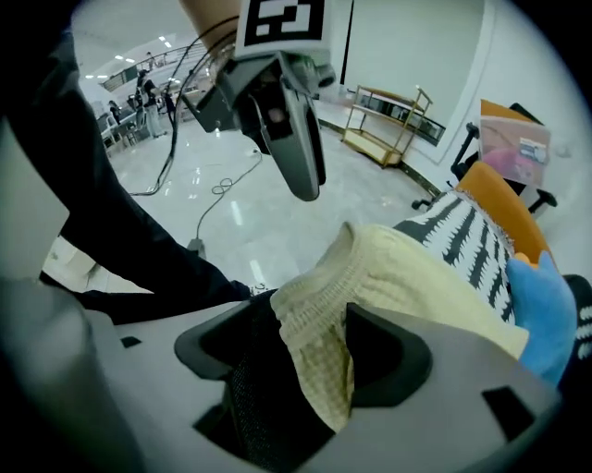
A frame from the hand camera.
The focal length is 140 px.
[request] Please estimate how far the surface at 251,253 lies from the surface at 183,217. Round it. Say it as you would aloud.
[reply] Forty-nine centimetres
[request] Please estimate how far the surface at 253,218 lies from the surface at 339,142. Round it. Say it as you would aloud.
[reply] One hundred forty-two centimetres
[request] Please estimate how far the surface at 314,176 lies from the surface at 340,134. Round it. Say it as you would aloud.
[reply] Two hundred ten centimetres
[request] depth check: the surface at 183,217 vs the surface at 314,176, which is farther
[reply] The surface at 183,217
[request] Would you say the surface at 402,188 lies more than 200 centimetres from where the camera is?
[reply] No
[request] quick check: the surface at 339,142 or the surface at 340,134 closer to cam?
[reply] The surface at 339,142
